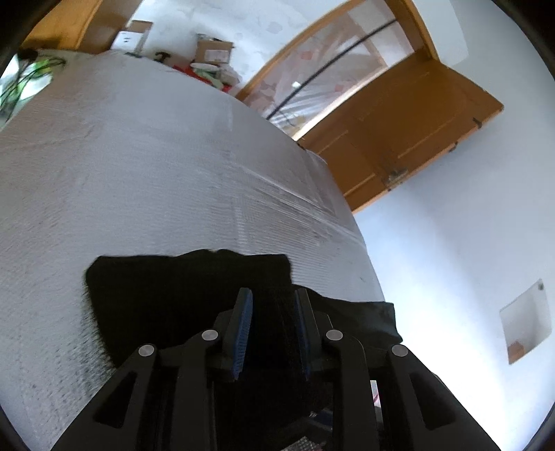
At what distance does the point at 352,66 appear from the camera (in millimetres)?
1354

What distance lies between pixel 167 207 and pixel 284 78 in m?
1.75

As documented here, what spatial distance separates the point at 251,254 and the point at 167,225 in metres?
0.11

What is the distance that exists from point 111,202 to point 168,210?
0.212 ft

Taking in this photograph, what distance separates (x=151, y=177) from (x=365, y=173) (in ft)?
4.57

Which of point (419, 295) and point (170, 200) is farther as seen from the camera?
point (419, 295)

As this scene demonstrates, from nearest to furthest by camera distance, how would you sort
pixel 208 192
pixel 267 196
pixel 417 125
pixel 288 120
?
pixel 208 192, pixel 267 196, pixel 417 125, pixel 288 120

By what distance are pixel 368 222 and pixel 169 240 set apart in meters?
1.55

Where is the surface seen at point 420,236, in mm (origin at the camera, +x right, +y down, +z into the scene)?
(978, -12, 1212)

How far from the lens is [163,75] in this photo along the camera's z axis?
32.5cm

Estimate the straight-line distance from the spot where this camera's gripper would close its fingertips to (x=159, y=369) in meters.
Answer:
0.09

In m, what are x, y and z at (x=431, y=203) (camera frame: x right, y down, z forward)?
(1.066, -0.233, 1.171)

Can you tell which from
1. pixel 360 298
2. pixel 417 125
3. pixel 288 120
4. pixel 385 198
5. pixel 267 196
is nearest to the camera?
pixel 267 196

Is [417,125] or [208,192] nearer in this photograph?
[208,192]

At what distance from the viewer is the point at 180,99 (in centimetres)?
32.4

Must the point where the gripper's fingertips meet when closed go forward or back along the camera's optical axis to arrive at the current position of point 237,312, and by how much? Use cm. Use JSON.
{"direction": "back", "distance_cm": 3.7}

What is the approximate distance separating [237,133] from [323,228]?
0.893 feet

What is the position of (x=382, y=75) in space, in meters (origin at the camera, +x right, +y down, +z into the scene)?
(0.980, -1.490, 1.356)

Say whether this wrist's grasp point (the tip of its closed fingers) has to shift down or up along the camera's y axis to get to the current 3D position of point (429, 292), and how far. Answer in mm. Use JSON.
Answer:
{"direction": "down", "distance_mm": 323}

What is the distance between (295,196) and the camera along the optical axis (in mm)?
433

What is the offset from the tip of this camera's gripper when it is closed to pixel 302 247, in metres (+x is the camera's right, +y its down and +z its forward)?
(0.045, -0.018, 0.221)

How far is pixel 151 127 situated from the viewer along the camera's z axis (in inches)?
9.39

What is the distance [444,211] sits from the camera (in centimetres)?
109.8

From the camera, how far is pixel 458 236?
1.01m

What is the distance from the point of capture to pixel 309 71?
1376 millimetres

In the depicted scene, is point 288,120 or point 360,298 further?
point 288,120

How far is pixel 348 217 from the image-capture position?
0.63 meters
